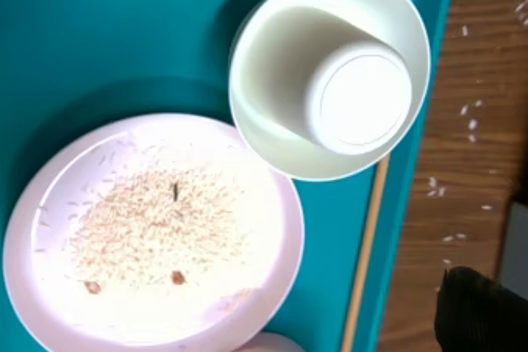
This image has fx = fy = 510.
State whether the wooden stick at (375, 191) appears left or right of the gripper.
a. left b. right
b
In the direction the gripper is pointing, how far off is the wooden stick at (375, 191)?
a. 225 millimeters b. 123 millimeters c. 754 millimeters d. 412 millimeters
a
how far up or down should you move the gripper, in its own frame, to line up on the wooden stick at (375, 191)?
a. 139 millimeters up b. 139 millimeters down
b
